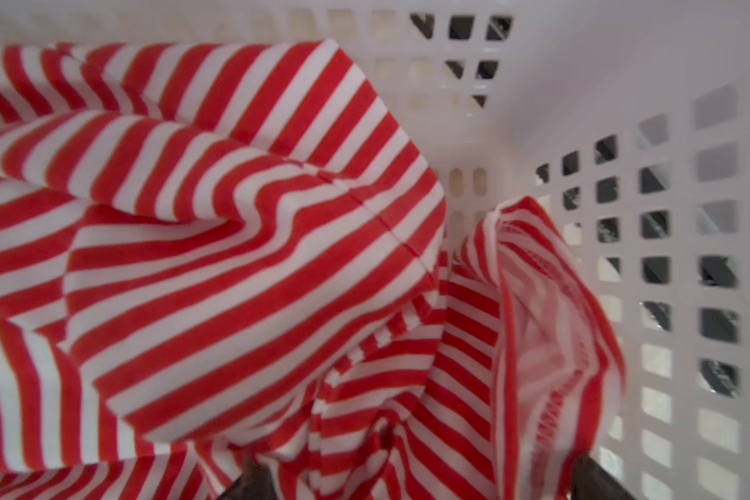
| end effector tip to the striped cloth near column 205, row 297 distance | 3.1 in |
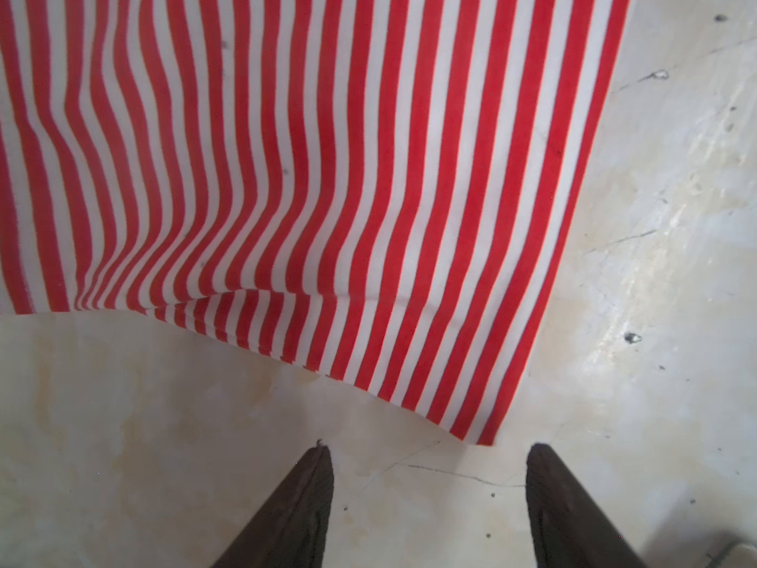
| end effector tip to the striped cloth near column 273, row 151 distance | 4.1 in |
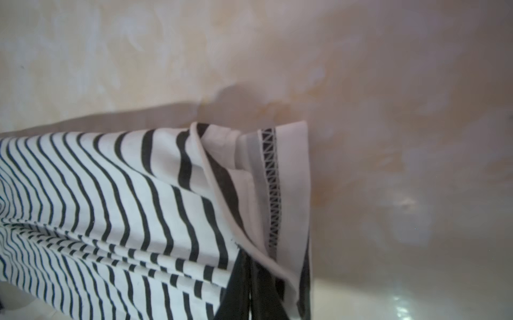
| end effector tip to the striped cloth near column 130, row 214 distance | 3.4 in |
